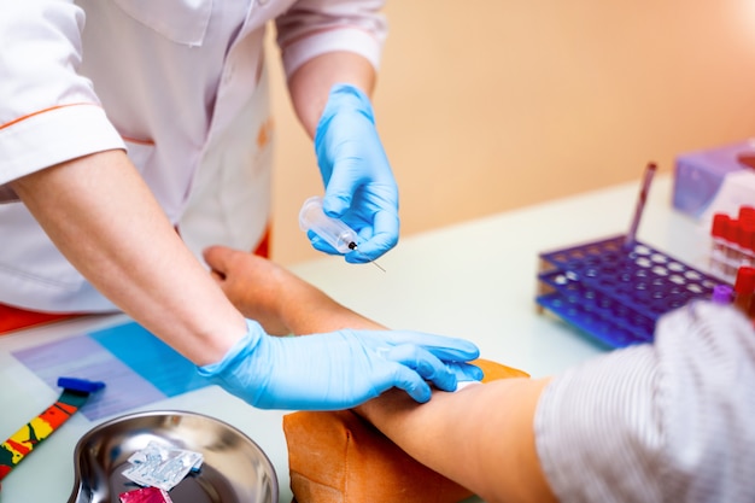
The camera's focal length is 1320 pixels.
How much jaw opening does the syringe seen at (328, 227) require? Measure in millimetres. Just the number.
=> 21
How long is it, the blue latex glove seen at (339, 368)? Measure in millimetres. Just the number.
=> 219
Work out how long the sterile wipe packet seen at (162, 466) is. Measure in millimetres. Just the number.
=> 65
